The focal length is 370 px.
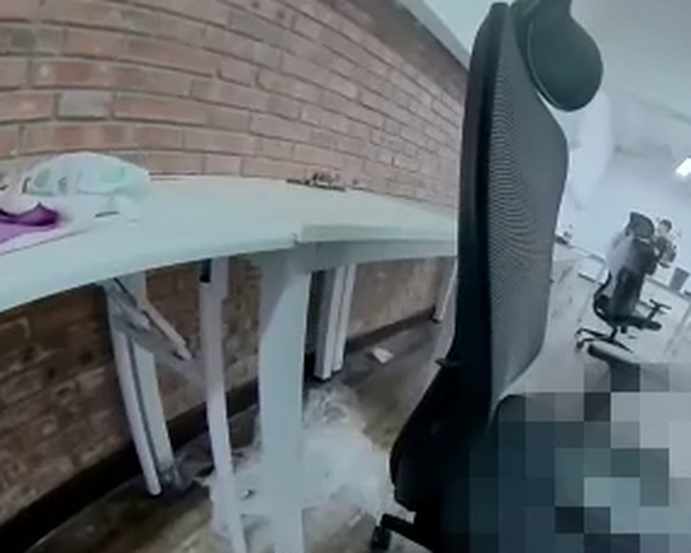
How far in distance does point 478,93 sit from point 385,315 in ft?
5.593

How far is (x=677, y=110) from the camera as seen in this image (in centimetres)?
217.4

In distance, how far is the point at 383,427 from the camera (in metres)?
1.280

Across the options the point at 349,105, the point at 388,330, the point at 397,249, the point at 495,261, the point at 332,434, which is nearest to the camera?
the point at 495,261

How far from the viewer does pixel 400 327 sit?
212.7 centimetres

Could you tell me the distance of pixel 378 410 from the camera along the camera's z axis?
1.384m

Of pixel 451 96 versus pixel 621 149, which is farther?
pixel 621 149

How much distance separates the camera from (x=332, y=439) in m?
1.049

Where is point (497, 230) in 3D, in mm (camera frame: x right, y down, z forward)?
(141, -52, 354)

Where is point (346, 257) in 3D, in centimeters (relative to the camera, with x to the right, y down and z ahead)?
(0.2, -3.0, 61.1)

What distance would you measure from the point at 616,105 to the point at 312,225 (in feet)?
17.067

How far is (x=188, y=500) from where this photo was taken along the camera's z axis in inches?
35.20

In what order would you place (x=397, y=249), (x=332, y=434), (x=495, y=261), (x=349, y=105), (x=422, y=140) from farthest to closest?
1. (x=422, y=140)
2. (x=349, y=105)
3. (x=332, y=434)
4. (x=397, y=249)
5. (x=495, y=261)

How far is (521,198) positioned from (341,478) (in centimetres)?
88.1

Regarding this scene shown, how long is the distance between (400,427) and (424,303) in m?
1.136

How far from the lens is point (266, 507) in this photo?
86.2 cm

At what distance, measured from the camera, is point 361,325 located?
1.798 meters

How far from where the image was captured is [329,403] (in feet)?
3.673

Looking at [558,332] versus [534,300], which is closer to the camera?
[534,300]

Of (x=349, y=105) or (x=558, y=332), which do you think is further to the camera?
(x=558, y=332)

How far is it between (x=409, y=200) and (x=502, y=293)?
1.491 metres

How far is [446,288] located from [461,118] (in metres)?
1.039

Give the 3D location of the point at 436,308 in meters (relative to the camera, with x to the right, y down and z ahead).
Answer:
(0.589, 0.192, 2.456)
